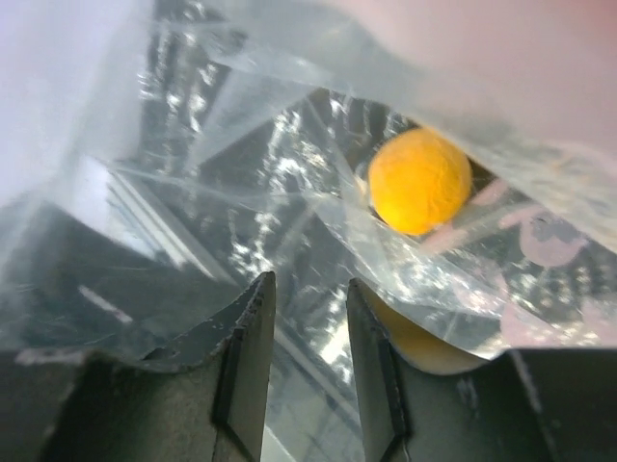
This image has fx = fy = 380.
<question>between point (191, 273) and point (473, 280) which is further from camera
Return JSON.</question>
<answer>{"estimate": "point (191, 273)"}</answer>
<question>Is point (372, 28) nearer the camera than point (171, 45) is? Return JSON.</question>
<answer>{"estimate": true}</answer>
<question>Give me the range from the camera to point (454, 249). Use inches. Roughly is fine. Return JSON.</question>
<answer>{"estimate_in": 10}</answer>
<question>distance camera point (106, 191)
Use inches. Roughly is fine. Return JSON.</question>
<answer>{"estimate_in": 23}</answer>
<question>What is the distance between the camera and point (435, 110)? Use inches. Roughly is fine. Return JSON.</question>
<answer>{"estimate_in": 10}</answer>
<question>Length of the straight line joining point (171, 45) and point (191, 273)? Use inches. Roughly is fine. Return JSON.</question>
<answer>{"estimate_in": 10}</answer>
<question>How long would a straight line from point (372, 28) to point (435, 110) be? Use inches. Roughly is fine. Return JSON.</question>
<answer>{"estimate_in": 3}</answer>
